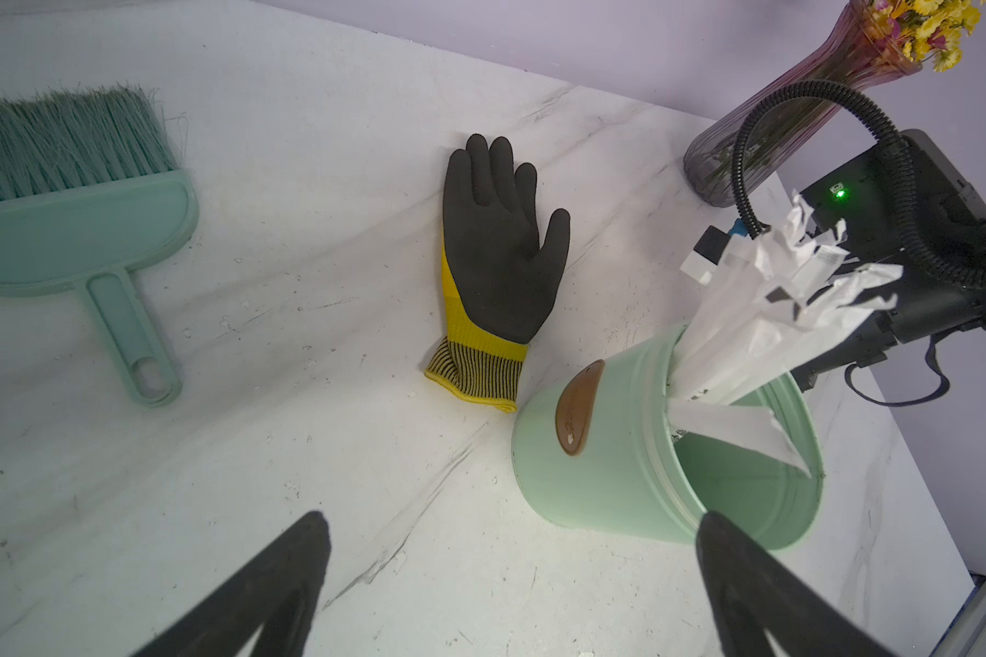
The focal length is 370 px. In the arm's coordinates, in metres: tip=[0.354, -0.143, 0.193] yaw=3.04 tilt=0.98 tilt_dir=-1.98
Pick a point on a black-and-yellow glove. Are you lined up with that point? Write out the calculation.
Black-and-yellow glove: pixel (502, 275)
Going straight down, the gripper lands at: (407, 519)
Gap right in the picture ≈ 0.054 m
Gap up in the picture ≈ 0.173 m
Picture right, in the arm's axes = (cos(yaw), sin(yaw)) = (cos(3.04), sin(3.04)) = (-0.995, 0.101)
Picture up, in the arm's axes = (-sin(yaw), cos(yaw)) = (-0.101, -0.995)
Move = gap right × picture right + gap up × picture up = 0.054 × (-0.995, 0.101) + 0.173 × (-0.101, -0.995) = (-0.071, -0.167) m
New position = tip + move = (0.354, -0.143) + (-0.071, -0.167) = (0.283, -0.310) m
Distance to move = √((-0.071)² + (-0.167)²) = 0.181 m
Lined up (within 0.02 m)? 0.181 ≥ 0.02, so no
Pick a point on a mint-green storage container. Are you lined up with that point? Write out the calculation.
Mint-green storage container: pixel (641, 484)
Going straight down, the gripper lands at: (407, 519)
Gap right in the picture ≈ 0.082 m
Gap up in the picture ≈ 0.013 m
Picture right, in the arm's axes = (cos(yaw), sin(yaw)) = (cos(3.04), sin(3.04)) = (-0.995, 0.101)
Picture up, in the arm's axes = (-sin(yaw), cos(yaw)) = (-0.101, -0.995)
Move = gap right × picture right + gap up × picture up = 0.082 × (-0.995, 0.101) + 0.013 × (-0.101, -0.995) = (-0.083, -0.005) m
New position = tip + move = (0.354, -0.143) + (-0.083, -0.005) = (0.271, -0.148) m
Distance to move = √((-0.083)² + (-0.005)²) = 0.083 m
Lined up (within 0.02 m)? 0.083 ≥ 0.02, so no
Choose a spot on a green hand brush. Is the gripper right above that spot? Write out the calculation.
Green hand brush: pixel (96, 195)
Going straight down, the gripper lands at: (407, 519)
Gap right in the picture ≈ -0.203 m
Gap up in the picture ≈ 0.163 m
Picture right, in the arm's axes = (cos(yaw), sin(yaw)) = (cos(3.04), sin(3.04)) = (-0.995, 0.101)
Picture up, in the arm's axes = (-sin(yaw), cos(yaw)) = (-0.101, -0.995)
Move = gap right × picture right + gap up × picture up = -0.203 × (-0.995, 0.101) + 0.163 × (-0.101, -0.995) = (0.186, -0.183) m
New position = tip + move = (0.354, -0.143) + (0.186, -0.183) = (0.540, -0.326) m
Distance to move = √(0.186² + (-0.183)²) = 0.261 m
Lined up (within 0.02 m)? 0.261 ≥ 0.02, so no
